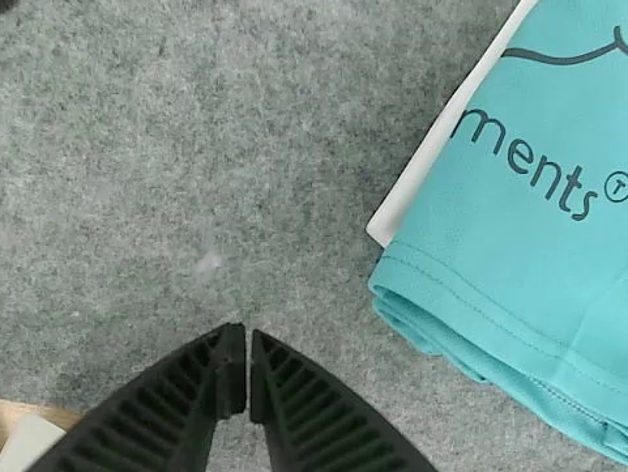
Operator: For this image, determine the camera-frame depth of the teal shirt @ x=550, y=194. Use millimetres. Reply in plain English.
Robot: The depth of the teal shirt @ x=550, y=194 is 221 mm.
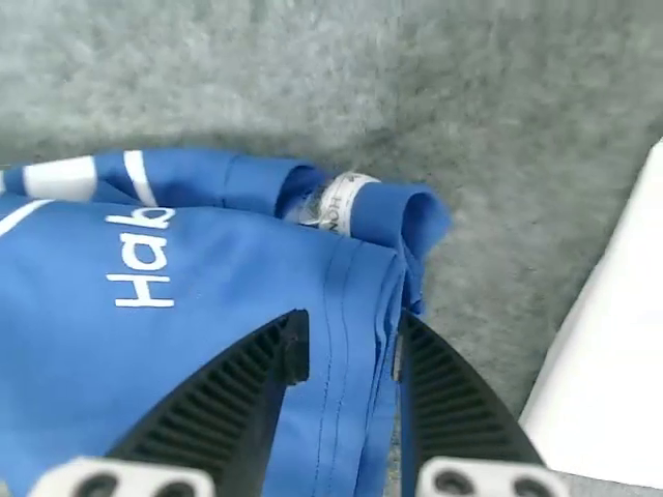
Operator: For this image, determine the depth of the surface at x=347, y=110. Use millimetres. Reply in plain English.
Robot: The depth of the surface at x=347, y=110 is 165 mm.
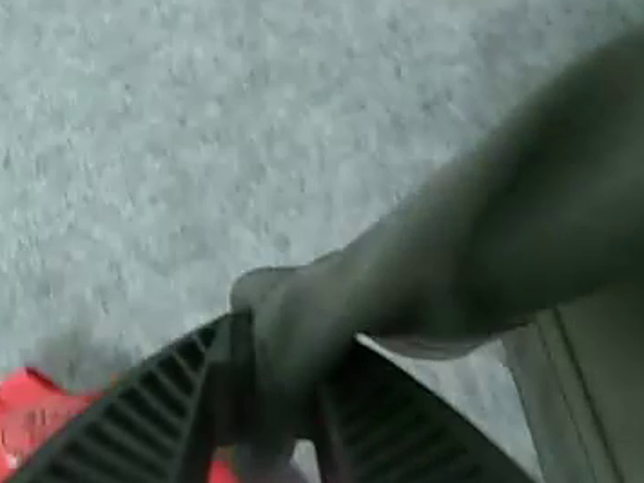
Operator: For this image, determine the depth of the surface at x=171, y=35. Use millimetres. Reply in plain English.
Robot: The depth of the surface at x=171, y=35 is 340 mm.
